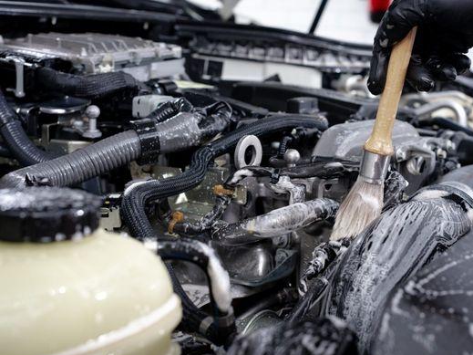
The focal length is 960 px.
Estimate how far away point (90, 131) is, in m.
1.013
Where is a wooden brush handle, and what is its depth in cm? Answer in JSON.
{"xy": [391, 97], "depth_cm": 91.9}
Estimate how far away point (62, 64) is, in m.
1.114
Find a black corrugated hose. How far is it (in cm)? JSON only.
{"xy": [200, 169], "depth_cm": 94.7}
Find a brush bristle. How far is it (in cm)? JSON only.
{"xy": [358, 209], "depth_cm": 89.5}
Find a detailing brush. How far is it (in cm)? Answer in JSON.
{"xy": [375, 152], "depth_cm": 90.5}
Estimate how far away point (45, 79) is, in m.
1.047
